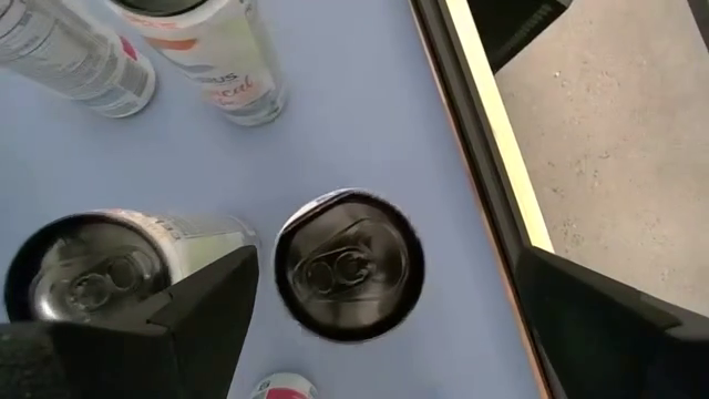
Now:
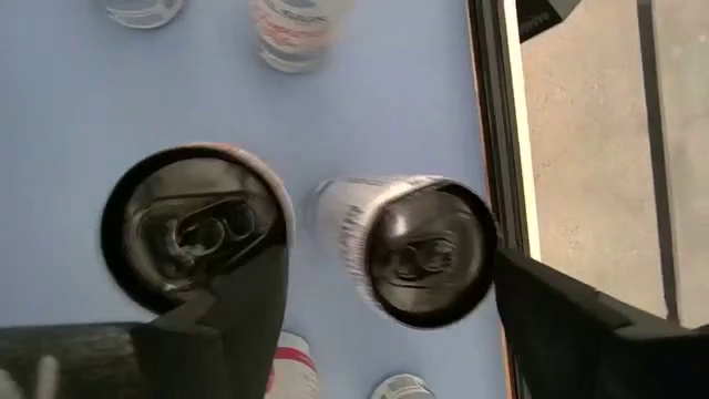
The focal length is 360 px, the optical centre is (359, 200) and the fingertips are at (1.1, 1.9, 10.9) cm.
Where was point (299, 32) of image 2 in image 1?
[225, 91]
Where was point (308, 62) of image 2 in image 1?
[262, 113]
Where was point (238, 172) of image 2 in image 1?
[120, 230]
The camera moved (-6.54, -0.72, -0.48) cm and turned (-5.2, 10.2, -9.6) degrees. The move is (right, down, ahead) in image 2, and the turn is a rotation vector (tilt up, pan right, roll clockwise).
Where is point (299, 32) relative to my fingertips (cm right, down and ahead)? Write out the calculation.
Match in image 1: (225, 91)
Lens distortion: small
Corrected for the turn = (225, 91) rotated by (5.2, -10.2, 9.6) degrees = (166, 14)
Parallax in x = 166 - 299 = -133 px
Pixels from centre = 166 - 359 = -193 px
Depth = (focal length * move right - pixels from centre * move ahead) / parallax = (360 * (-6.54) - (-193) * (-0.48)) / (-133) = (-2354.4 - 92.64) / (-133) = -2447.04 / (-133) = 18.4 cm
Right of the camera = (x - centre x) * depth / focal length = (299 - 359) * 18.4 / 360 = -3.1 cm
Down from the camera = (y - centre y) * depth / focal length = (32 - 200) * 18.4 / 360 = -8.6 cm
From the fingertips = (right, down, depth) - fingertips = (-3.1, -8.6, 18.4) - (1.1, 1.9, 10.9) = (-4.2, -10.5, 7.5) cm
Between the fingers? no
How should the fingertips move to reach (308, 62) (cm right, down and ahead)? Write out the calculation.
Match in image 1: (262, 113)
Lens distortion: small
Corrected for the turn = (262, 113) rotated by (5.2, -10.2, 9.6) degrees = (206, 48)
Parallax in x = 206 - 308 = -102 px
Pixels from centre = 206 - 359 = -153 px
Depth = (focal length * move right - pixels from centre * move ahead) / parallax = (360 * (-6.54) - (-153) * (-0.48)) / (-102) = (-2354.4 - 73.44) / (-102) = -2427.84 / (-102) = 23.8 cm
Right of the camera = (x - centre x) * depth / focal length = (308 - 359) * 23.8 / 360 = -3.4 cm
Down from the camera = (y - centre y) * depth / focal length = (62 - 200) * 23.8 / 360 = -9.1 cm
From the fingertips = (right, down, depth) - fingertips = (-3.4, -9.1, 23.8) - (1.1, 1.9, 10.9) = (-4.5, -11.0, 12.9) cm
Between the fingers? no
